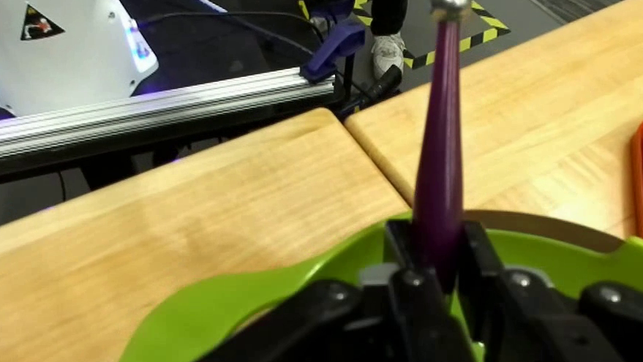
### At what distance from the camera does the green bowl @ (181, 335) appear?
0.169 m

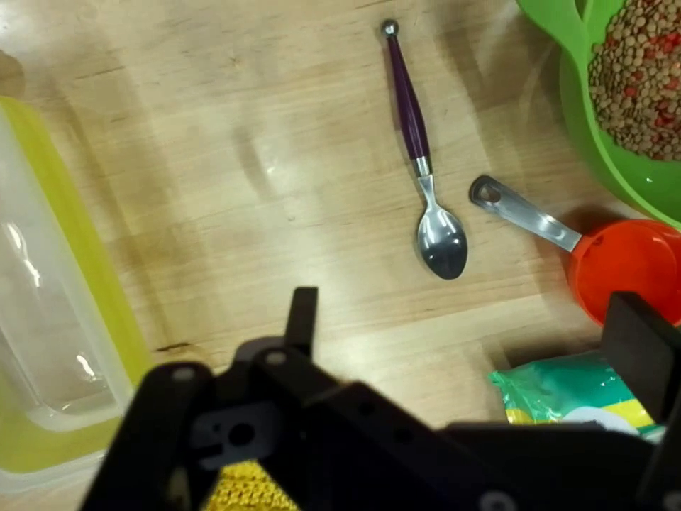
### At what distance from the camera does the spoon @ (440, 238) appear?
0.343 m

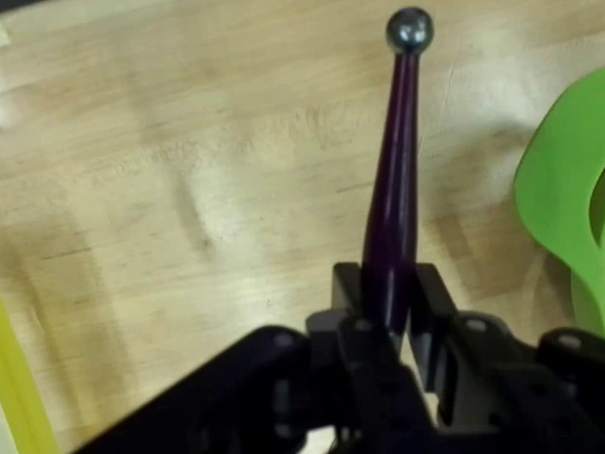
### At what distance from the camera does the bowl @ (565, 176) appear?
0.244 m

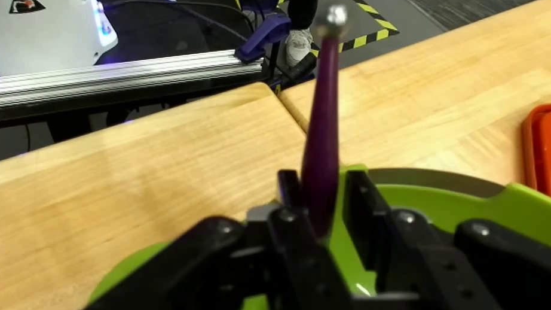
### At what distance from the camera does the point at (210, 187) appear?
0.275 m

